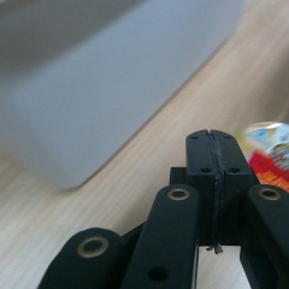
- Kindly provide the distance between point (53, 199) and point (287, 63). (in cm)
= 21.3
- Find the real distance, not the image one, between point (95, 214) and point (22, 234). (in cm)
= 4.0
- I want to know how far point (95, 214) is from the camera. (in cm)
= 15.8
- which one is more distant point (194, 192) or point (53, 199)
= point (53, 199)
